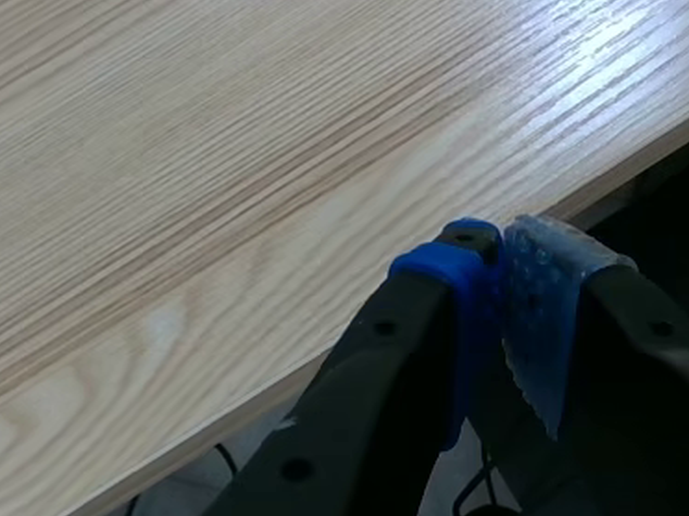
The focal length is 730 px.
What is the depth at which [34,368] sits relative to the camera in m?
0.21

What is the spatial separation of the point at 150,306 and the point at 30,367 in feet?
0.12

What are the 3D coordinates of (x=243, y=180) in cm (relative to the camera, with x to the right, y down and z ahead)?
(-2.7, -2.2, 20.6)

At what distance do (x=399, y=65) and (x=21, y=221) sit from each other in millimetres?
118

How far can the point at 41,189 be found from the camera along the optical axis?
0.738ft

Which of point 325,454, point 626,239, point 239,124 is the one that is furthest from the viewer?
point 626,239

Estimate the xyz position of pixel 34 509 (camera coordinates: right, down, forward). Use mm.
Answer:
(-76, 63, 196)

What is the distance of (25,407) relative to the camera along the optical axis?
205mm

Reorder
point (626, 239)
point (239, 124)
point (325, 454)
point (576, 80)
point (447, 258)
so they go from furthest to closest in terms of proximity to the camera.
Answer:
point (626, 239) > point (239, 124) > point (576, 80) > point (447, 258) > point (325, 454)

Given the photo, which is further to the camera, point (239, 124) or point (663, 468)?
point (239, 124)

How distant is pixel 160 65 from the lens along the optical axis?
0.742 feet

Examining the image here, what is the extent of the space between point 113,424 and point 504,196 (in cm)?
11.5

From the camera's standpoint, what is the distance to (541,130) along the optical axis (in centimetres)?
18.4

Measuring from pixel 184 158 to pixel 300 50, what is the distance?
45mm

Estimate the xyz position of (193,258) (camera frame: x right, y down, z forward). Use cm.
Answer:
(-4.0, 0.0, 20.3)

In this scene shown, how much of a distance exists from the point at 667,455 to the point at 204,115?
0.557 feet

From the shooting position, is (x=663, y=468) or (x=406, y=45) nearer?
(x=663, y=468)

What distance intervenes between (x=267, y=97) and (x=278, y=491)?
0.16 meters

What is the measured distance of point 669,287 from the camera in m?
0.37

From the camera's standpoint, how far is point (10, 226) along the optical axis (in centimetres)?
22.4

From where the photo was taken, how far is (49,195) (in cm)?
22.3

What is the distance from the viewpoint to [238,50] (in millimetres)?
219

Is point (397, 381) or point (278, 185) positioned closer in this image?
point (397, 381)
